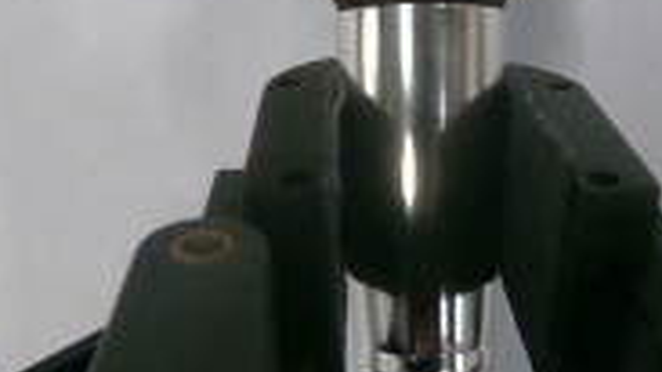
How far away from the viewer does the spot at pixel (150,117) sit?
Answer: 138 mm
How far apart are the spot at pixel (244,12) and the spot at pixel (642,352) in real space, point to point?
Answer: 86 mm
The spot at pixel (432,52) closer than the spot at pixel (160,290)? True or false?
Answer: False
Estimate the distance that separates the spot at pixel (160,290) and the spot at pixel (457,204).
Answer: 39 mm
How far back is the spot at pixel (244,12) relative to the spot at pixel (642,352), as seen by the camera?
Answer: 55 mm
